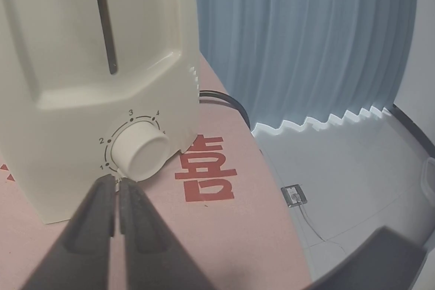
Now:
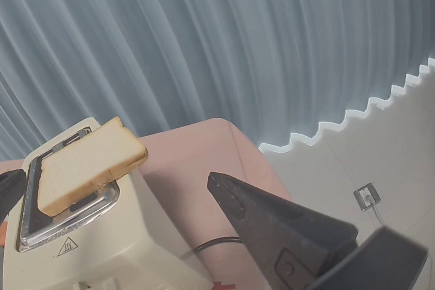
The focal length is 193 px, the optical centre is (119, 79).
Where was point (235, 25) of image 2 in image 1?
[207, 3]
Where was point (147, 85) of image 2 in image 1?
hidden
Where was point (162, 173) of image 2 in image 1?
hidden
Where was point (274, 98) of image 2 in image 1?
[222, 83]
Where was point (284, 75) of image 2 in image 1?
[237, 64]
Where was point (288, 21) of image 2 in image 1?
[254, 17]
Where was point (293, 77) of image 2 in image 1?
[245, 70]
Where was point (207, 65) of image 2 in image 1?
hidden
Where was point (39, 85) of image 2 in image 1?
out of view
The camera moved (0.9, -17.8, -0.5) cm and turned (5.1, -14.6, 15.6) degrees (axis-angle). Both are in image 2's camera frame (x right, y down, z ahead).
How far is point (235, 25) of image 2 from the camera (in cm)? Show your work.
Match in image 1: (207, 3)
Lens distortion: too large to triangulate
Estimated depth: about 74.3 cm
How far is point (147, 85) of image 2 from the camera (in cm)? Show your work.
Match in image 1: hidden, so can't triangulate
Estimated depth: about 92.2 cm
